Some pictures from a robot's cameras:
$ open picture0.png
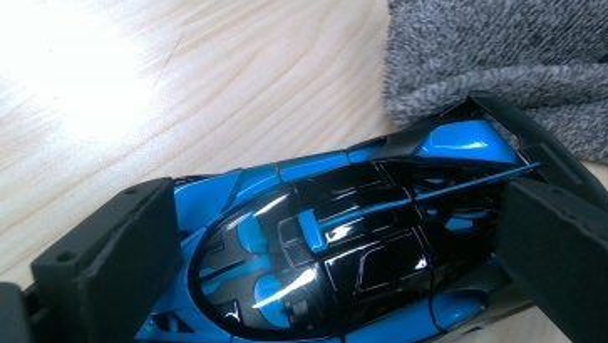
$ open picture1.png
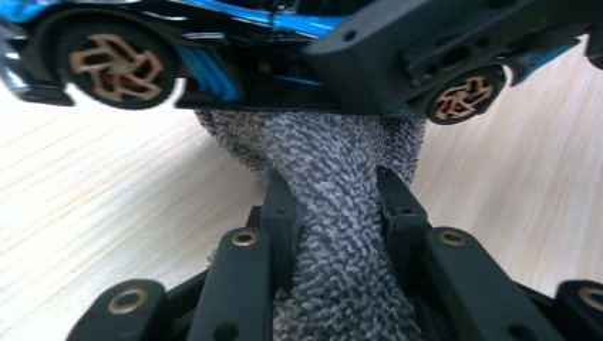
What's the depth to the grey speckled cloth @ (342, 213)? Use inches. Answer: About 3 in from the camera.
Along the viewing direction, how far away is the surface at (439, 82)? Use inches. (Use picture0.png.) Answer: About 6 in from the camera.
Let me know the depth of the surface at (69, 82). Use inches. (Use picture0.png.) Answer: The surface at (69, 82) sits about 7 in away.
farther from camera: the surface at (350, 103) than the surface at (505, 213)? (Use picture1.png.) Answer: no
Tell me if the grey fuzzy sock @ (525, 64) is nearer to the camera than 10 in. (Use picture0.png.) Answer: yes
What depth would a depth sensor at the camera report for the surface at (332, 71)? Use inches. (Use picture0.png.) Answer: It's roughly 7 in from the lens.
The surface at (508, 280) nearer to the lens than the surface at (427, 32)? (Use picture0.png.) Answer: yes
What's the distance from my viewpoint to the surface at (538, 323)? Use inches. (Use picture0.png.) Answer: It's about 5 in away.
